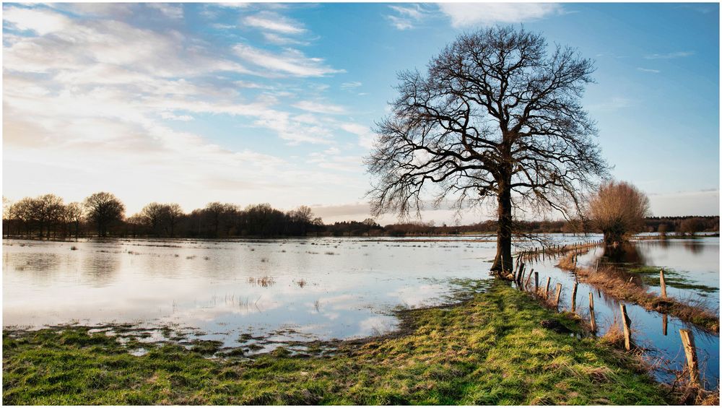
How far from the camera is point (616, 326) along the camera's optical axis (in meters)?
11.8

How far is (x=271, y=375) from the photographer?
861 cm

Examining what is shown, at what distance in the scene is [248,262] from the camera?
37562mm

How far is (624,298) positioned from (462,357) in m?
13.9

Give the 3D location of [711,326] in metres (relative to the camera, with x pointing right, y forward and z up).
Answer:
(11.95, 14.48, -4.16)

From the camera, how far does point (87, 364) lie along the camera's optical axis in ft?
29.4

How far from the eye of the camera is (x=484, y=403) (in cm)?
714

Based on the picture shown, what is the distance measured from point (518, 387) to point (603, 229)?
62.9 m

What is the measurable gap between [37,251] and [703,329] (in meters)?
54.5

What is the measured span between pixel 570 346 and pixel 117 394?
944 centimetres

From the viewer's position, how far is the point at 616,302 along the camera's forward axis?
62.4ft

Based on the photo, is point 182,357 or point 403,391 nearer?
point 403,391

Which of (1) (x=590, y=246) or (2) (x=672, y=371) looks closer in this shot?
(2) (x=672, y=371)

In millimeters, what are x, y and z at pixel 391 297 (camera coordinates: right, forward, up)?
(1418, 19625, -4303)

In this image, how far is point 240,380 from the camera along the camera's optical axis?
27.5ft

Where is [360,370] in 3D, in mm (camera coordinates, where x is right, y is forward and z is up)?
(-8, 8828, -3466)

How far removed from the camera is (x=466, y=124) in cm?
2544

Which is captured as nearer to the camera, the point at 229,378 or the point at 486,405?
the point at 486,405

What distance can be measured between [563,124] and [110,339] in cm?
2273

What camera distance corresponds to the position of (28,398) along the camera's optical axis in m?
7.29

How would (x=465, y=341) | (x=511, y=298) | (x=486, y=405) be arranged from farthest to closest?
(x=511, y=298) → (x=465, y=341) → (x=486, y=405)

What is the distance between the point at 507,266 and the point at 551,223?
3.96 meters

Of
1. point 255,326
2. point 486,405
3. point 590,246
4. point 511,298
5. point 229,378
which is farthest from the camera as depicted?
point 590,246
